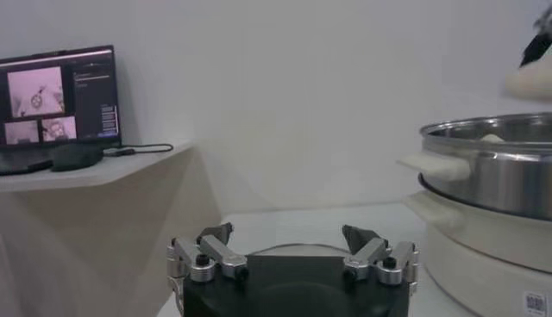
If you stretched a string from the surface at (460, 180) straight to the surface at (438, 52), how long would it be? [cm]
Roughly 43.8 centimeters
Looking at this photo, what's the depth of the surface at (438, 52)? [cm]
Roughly 63.6 centimeters
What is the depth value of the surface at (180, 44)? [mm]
Roughly 707 millimeters
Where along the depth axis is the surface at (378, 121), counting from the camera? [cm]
Roughly 68.1 centimeters
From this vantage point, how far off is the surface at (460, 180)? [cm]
Roughly 32.4 centimeters
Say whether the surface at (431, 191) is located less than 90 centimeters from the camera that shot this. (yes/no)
Yes
